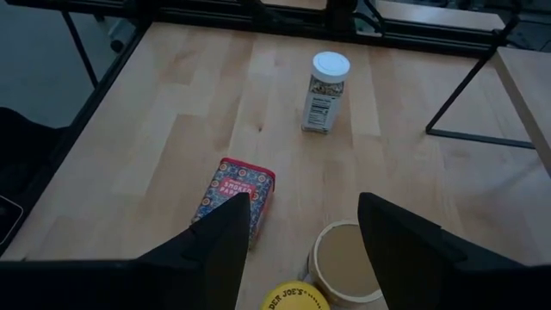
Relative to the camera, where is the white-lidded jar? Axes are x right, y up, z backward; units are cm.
(6.2, 11.0, -33.0)

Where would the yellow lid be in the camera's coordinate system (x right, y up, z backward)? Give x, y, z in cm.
(1.2, -9.1, -18.3)

